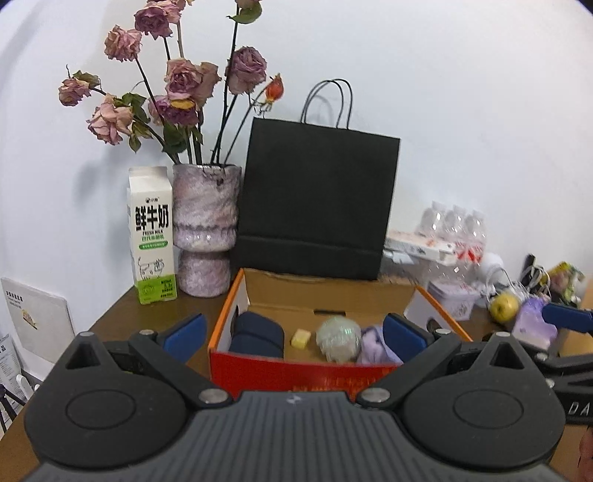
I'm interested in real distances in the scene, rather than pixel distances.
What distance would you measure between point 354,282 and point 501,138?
1.791ft

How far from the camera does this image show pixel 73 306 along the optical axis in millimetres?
619

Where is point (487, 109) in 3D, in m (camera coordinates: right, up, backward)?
(0.478, 0.343, -0.501)

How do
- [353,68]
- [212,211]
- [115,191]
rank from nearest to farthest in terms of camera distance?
[212,211]
[353,68]
[115,191]

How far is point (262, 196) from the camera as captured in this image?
0.448m

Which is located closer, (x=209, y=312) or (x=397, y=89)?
(x=209, y=312)

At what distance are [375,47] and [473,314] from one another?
2.078 feet

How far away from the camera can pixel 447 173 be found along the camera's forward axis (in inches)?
21.66

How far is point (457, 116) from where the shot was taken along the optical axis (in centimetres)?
51.0

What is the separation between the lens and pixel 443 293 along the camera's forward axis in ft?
1.604

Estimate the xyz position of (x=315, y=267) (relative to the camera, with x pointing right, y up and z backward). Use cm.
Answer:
(3.6, -3.5, -47.8)

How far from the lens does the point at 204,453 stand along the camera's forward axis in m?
0.039

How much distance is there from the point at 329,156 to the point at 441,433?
0.433 meters

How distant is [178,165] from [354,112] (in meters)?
0.357

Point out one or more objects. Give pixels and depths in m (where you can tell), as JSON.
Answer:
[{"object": "dark navy case", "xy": [256, 334], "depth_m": 0.338}, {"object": "open red box", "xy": [297, 373], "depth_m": 0.257}, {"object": "milk carton", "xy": [152, 237], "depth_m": 0.413}, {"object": "small yellow block", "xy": [300, 337], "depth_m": 0.393}, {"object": "crumpled clear wrapper", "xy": [338, 337]}, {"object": "black paper bag", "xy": [315, 200], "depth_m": 0.451}]

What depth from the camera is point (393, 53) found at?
46.9 centimetres

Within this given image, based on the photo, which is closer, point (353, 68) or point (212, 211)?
point (212, 211)

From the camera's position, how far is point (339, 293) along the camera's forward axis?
0.482 metres
